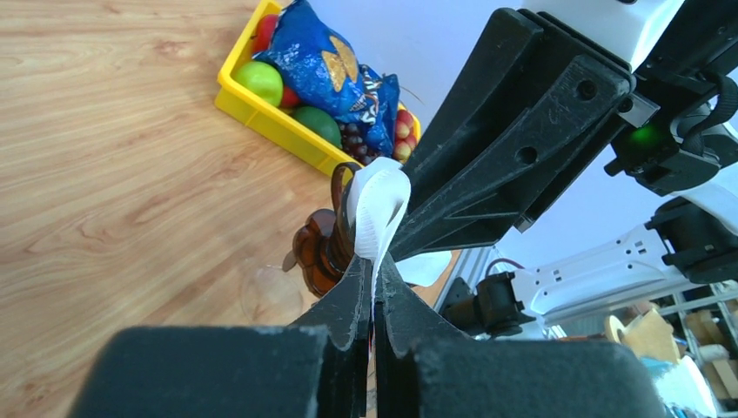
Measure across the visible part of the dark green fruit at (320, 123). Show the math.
True span ≈ 7.4 cm
Edge pixels: (298, 108), (340, 136)
Span in the image = √((340 - 298)² + (136 - 108)²) = 50 px
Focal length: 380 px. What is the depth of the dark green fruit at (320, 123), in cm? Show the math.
Distance from the camera = focal length · true span / span in the image = 380 · 7.4 / 50 = 56.2 cm
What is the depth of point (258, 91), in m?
0.506
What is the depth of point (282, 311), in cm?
45.3
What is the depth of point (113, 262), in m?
0.353
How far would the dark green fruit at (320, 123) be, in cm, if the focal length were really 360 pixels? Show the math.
Distance from the camera = focal length · true span / span in the image = 360 · 7.4 / 50 = 53.3 cm
